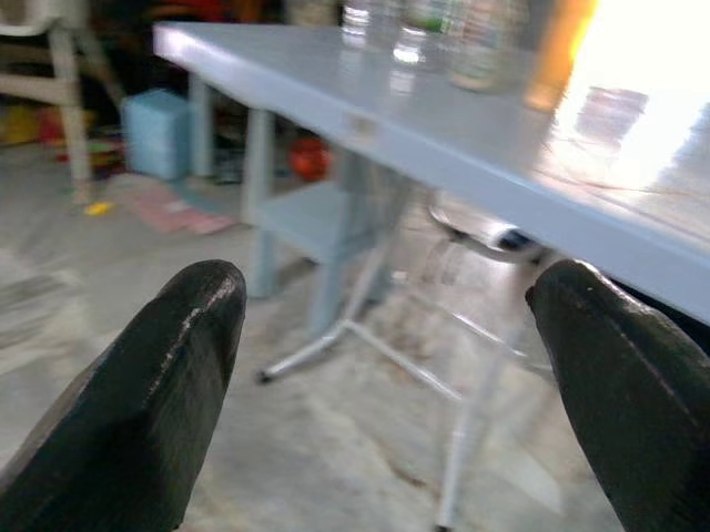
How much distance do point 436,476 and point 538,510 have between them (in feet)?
0.725

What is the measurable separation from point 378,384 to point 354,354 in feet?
0.356

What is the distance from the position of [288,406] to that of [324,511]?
9.65 inches

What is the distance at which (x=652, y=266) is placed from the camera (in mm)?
335

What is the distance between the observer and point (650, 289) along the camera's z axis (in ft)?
1.111

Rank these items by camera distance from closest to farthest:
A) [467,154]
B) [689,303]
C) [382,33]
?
[689,303] < [467,154] < [382,33]

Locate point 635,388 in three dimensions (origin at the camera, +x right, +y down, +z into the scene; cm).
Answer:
(4.4, 2.0, 7.0)

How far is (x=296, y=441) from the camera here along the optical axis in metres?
0.965

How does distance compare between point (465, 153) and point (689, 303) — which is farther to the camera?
point (465, 153)

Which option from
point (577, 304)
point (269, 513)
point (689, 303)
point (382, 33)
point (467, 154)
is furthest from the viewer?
point (269, 513)

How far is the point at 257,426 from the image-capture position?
38.56 inches

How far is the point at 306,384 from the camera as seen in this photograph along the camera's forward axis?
3.574 ft

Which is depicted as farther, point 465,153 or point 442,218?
point 442,218

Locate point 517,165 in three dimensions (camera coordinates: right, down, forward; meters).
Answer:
(0.148, -0.089, 0.410)

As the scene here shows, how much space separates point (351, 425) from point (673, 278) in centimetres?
81.3

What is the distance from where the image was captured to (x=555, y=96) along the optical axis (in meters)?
0.578

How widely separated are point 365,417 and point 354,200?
0.503 metres

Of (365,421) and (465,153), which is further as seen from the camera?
(365,421)

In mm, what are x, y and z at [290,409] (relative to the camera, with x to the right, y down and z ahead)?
(-154, 339, 1027)

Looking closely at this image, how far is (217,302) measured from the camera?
0.083m

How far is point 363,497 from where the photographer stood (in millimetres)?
894

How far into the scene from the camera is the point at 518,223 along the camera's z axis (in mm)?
394

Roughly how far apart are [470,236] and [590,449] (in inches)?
36.76
